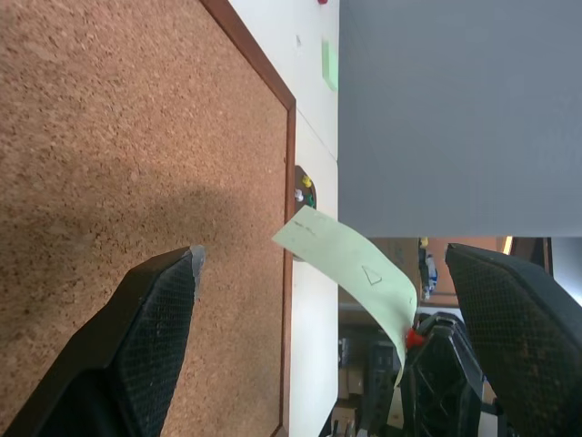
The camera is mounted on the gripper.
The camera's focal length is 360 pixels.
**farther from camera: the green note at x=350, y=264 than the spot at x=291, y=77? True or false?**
False

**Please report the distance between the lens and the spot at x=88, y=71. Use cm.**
Its depth is about 11.3 cm.

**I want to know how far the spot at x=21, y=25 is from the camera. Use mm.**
The depth is 93 mm.

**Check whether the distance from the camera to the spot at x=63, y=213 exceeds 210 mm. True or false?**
False

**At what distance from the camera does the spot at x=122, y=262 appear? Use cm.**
Around 12.6 cm.

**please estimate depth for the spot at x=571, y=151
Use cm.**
It's about 63.1 cm away.

